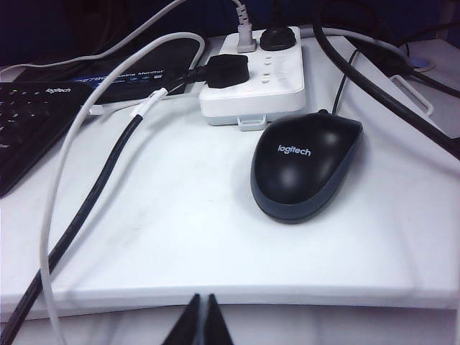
Sideways distance, fingertips to the black mouse at 304,154? It comes to 4.7 centimeters right.
Is the keyboard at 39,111 left or right of the robot hand? Left.
